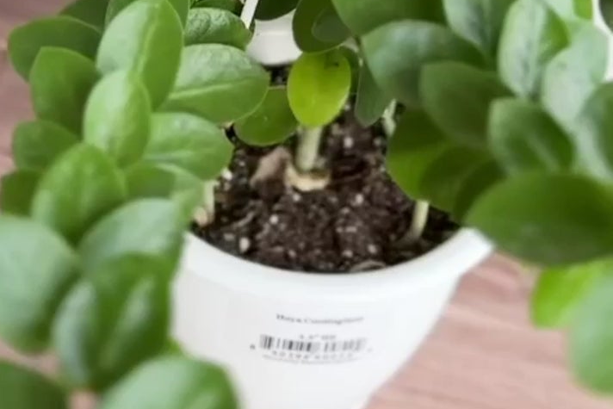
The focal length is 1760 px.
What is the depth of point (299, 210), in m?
0.784
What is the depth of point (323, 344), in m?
0.730
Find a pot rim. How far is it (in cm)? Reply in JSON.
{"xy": [337, 282], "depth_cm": 70.4}
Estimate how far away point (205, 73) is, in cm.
55.2
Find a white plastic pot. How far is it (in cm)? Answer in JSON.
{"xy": [311, 318], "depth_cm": 71.5}
